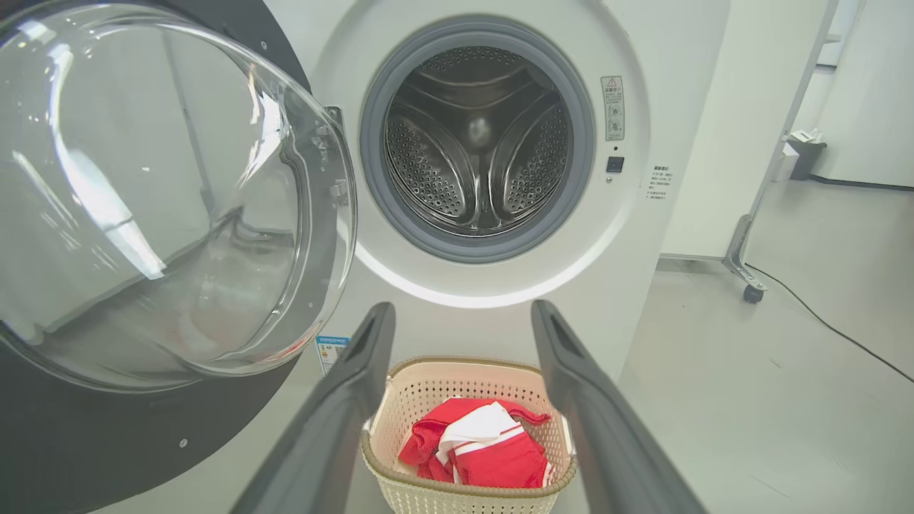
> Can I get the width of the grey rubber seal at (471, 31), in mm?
My estimate is 327 mm.
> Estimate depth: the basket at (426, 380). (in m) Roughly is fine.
I'd estimate 0.61 m.
